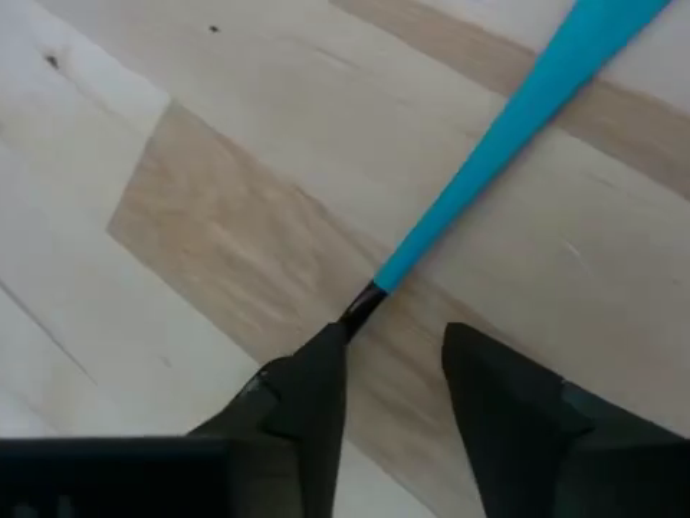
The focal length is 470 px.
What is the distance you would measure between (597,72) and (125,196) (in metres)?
0.120

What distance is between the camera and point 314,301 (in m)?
0.113

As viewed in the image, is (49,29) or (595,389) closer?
(595,389)

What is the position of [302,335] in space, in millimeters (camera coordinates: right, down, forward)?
(-10, 19, 115)

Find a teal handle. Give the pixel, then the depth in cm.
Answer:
[509,121], 9.3 cm

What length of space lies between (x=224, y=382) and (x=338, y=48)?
0.088 meters

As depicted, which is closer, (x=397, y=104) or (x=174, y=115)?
(x=397, y=104)

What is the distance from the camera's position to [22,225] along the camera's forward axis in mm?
148

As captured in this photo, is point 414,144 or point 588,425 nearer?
point 588,425

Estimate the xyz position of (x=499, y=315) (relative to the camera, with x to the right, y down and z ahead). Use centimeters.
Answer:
(3.3, 1.2, 9.8)

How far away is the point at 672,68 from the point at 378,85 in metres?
0.057

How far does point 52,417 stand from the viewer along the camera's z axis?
14.7 cm

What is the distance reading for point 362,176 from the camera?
0.352ft

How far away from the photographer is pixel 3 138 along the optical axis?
0.489 feet

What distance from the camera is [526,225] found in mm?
95

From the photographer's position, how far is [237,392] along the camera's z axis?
0.400 feet

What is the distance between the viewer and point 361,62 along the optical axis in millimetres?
106
